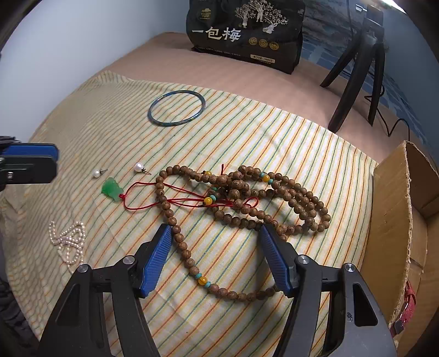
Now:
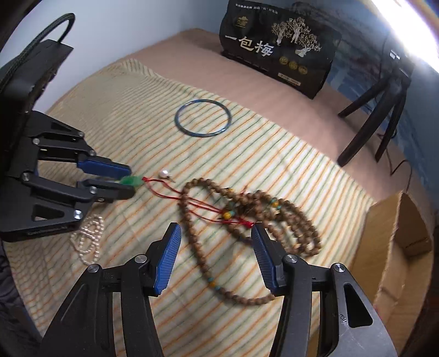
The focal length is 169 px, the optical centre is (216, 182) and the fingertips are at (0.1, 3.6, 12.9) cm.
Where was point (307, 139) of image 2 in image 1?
[290, 110]
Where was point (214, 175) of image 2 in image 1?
[191, 160]
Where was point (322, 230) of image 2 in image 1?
[326, 200]
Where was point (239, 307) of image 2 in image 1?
[240, 306]
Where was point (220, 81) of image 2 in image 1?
[192, 73]
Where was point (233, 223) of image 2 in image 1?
[219, 206]
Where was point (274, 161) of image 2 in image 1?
[256, 134]
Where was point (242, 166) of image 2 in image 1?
[221, 145]
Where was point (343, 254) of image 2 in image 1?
[355, 225]
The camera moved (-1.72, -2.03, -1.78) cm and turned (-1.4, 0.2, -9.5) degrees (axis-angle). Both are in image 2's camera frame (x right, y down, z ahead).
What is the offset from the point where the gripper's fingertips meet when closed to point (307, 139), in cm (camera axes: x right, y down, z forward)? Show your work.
In image 1: (290, 110)
Lens distortion: too large to triangulate
Depth by eye ≈ 20.0 cm
Right of the camera ≈ 12.4 cm
Down from the camera ≈ -5.9 cm
From the fingertips = (right, down, depth) − fingertips = (12.4, -5.9, 20.0) − (0.1, 3.6, 12.9) = (12.3, -9.5, 7.1) cm
Between the fingers? no
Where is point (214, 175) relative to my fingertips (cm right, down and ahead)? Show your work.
In image 1: (191, 160)
Lens distortion: small
Without the rotation = (191, 160) rotated by (1.4, -0.2, 9.5) degrees = (195, 152)
Parallax in y = 152 − 175 = -23 px
Pixels from centre = 152 − 182 = -30 px
Depth = (focal length × move down − pixels from centre × move ahead) / parallax = (169 × (-2.03) − (-30) × (-1.78)) / (-23) = (-343.07 − 53.4) / (-23) = -396.47 / (-23) = 17.2 cm
Right of the camera = (x − centre x) × depth / focal length = (214 − 216) × 17.2 / 169 = -0.2 cm
Down from the camera = (y − centre y) × depth / focal length = (175 − 182) × 17.2 / 169 = -0.7 cm
From the fingertips = (right, down, depth) − fingertips = (-0.2, -0.7, 17.2) − (0.1, 3.6, 12.9) = (-0.3, -4.3, 4.3) cm
Between the fingers? no
